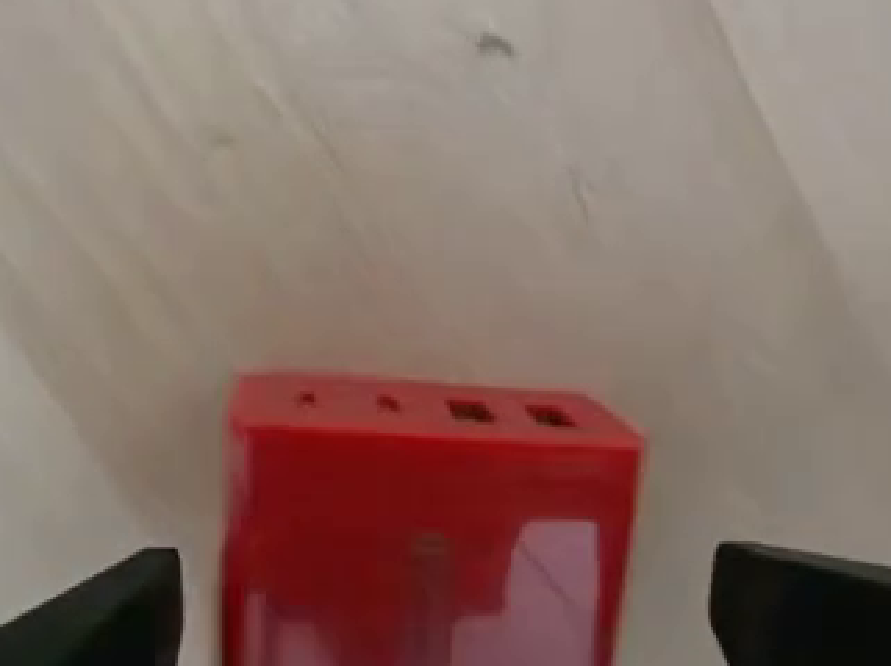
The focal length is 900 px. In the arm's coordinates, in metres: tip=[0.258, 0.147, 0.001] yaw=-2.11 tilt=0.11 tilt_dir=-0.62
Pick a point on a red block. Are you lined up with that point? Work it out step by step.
Red block: at (428, 498)
Going straight down, the gripper lands at: (461, 590)
Offset right in the picture ≈ -0.005 m
Offset up in the picture ≈ 0.017 m
Picture right, in the arm's axes = (cos(yaw), sin(yaw)) = (cos(-2.11), sin(-2.11)) = (-0.513, -0.858)
Picture up, in the arm's axes = (-sin(yaw), cos(yaw)) = (0.858, -0.513)
Move = offset right × picture right + offset up × picture up = -0.005 × (-0.513, -0.858) + 0.017 × (0.858, -0.513) = (0.017, -0.004) m
New position = tip + move = (0.258, 0.147) + (0.017, -0.004) = (0.275, 0.143) m
Length of the move = √(0.017² + (-0.004)²) = 0.017 m
Lined up (within 0.02 m)? 0.017 < 0.02, so yes
